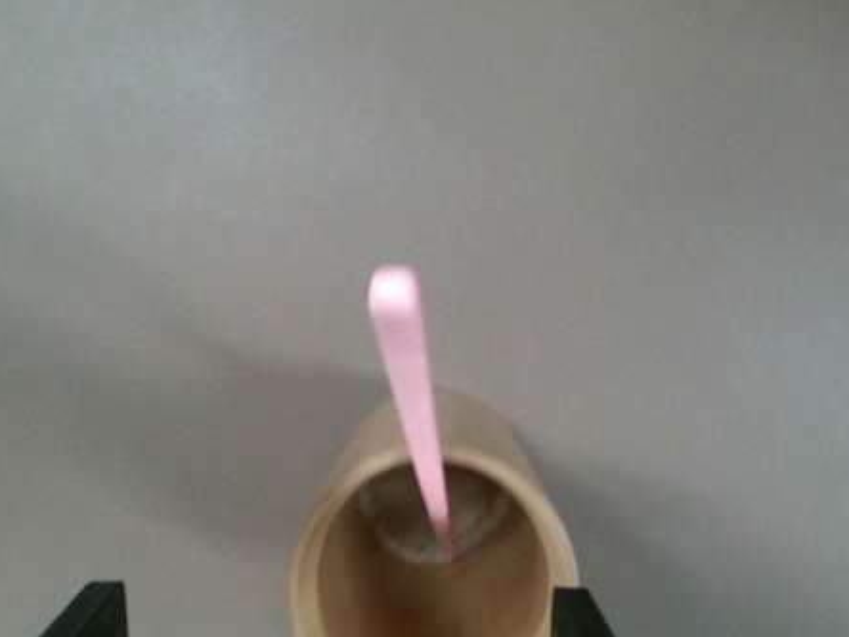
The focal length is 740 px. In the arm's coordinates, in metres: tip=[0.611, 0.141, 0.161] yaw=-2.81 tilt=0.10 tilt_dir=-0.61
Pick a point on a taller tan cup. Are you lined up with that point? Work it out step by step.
Taller tan cup: at (431, 622)
Spot straight below the gripper: (387, 462)
Error right in the picture ≈ 0.018 m
Error up in the picture ≈ -0.049 m
Picture right, in the arm's axes = (cos(yaw), sin(yaw)) = (cos(-2.81), sin(-2.81)) = (-0.946, -0.326)
Picture up, in the arm's axes = (-sin(yaw), cos(yaw)) = (0.326, -0.946)
Move = error right × picture right + error up × picture up = 0.018 × (-0.946, -0.326) + (-0.049) × (0.326, -0.946) = (-0.033, 0.040) m
New position = tip + move = (0.611, 0.141) + (-0.033, 0.040) = (0.578, 0.181) m
Length of the move = √((-0.033)² + 0.040²) = 0.052 m
Lined up (within 0.02 m)? 0.052 ≥ 0.02, so no
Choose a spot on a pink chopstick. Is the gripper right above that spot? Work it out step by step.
Pink chopstick: at (410, 393)
Spot straight below the gripper: (387, 462)
Error right in the picture ≈ 0.012 m
Error up in the picture ≈ 0.041 m
Picture right, in the arm's axes = (cos(yaw), sin(yaw)) = (cos(-2.81), sin(-2.81)) = (-0.946, -0.326)
Picture up, in the arm's axes = (-sin(yaw), cos(yaw)) = (0.326, -0.946)
Move = error right × picture right + error up × picture up = 0.012 × (-0.946, -0.326) + 0.041 × (0.326, -0.946) = (0.002, -0.043) m
New position = tip + move = (0.611, 0.141) + (0.002, -0.043) = (0.613, 0.098) m
Length of the move = √(0.002² + (-0.043)²) = 0.043 m
Lined up (within 0.02 m)? 0.043 ≥ 0.02, so no
